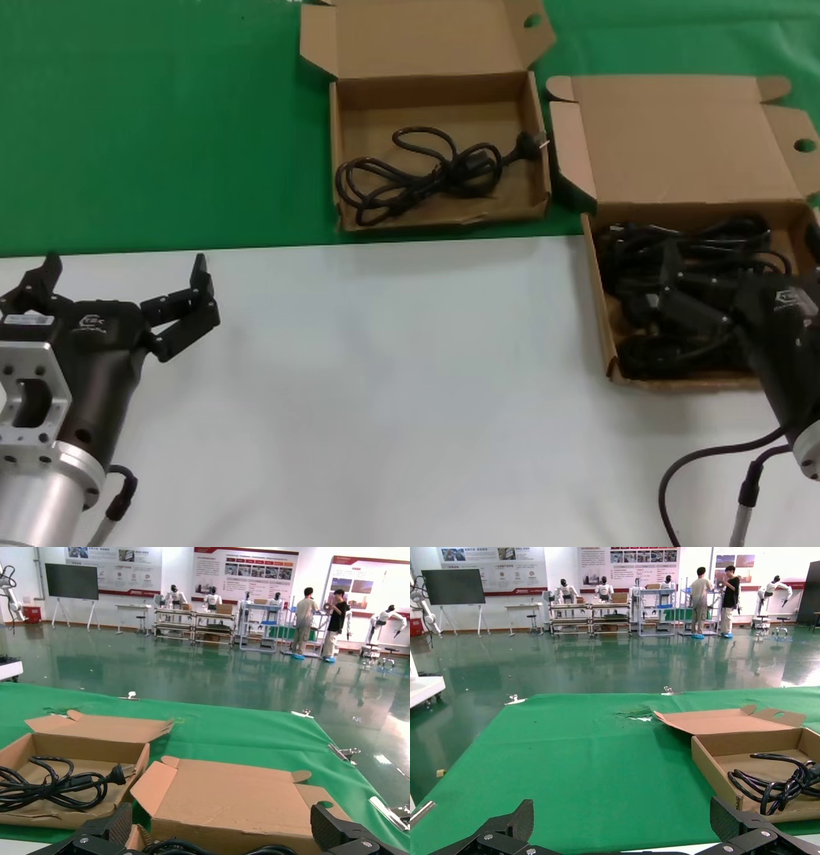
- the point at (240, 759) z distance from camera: 0.58 metres
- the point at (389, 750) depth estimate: 2.46 metres
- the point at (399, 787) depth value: 1.95 metres
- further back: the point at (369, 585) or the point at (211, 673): the point at (369, 585)
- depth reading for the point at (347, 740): 2.59 metres
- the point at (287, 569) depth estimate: 6.00 metres
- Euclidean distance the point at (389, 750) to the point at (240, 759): 2.58 metres
